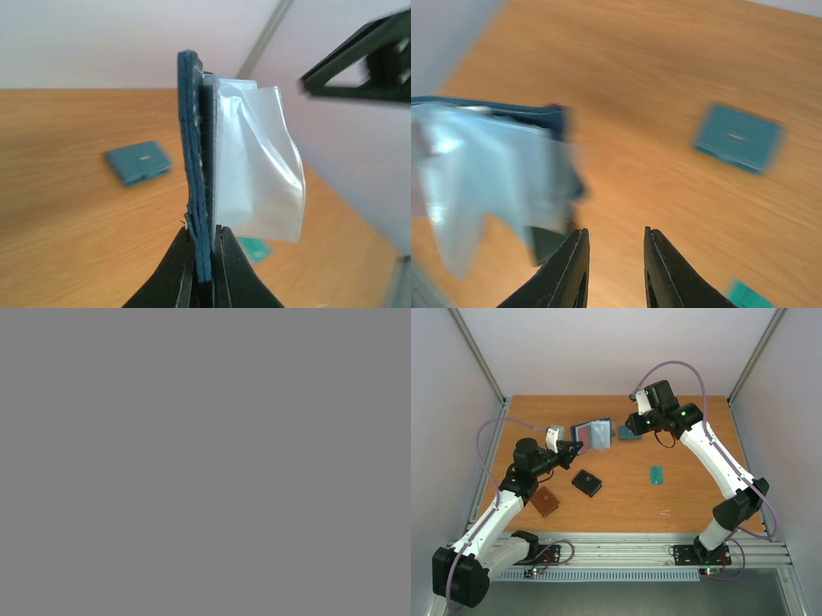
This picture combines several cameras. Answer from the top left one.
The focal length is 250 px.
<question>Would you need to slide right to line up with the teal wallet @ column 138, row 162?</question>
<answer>No</answer>
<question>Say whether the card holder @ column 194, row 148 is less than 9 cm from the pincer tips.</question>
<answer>Yes</answer>
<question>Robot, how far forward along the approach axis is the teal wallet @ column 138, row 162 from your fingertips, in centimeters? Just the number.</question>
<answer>31.6</answer>
